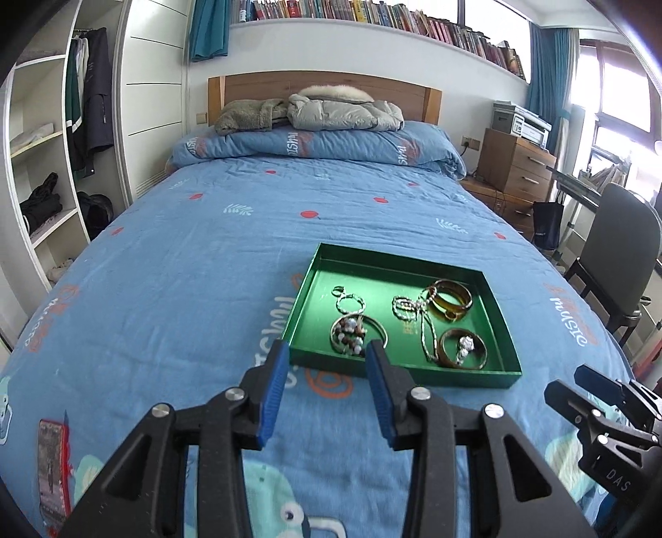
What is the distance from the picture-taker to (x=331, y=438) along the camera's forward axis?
0.21 meters

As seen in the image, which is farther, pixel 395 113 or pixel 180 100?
pixel 180 100

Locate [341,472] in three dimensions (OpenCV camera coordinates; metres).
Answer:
(0.013, 0.181, 0.187)

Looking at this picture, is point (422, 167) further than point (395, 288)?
Yes

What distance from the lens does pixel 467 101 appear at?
1.32 metres

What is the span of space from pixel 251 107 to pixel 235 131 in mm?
157

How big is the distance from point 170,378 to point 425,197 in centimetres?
86.9

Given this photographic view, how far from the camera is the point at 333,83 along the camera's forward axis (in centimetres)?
127.2

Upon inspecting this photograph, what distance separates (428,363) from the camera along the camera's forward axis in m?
0.28

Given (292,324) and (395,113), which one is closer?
(292,324)

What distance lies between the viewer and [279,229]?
523 mm

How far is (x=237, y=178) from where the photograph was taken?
0.83 m

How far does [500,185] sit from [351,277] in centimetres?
167.9

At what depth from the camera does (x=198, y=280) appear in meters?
0.38

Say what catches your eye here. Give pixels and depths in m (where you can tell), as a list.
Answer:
- green tray (302, 306)
- silver chain necklace (423, 318)
- amber bangle (449, 294)
- folded duvet (314, 142): 1.082 m
- white wardrobe (49, 166)
- hoop (351, 331)

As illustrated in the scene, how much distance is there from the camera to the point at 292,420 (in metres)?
0.23

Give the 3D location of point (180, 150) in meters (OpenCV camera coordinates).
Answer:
(-0.745, -0.653, 1.010)

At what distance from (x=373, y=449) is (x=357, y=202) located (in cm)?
62.2
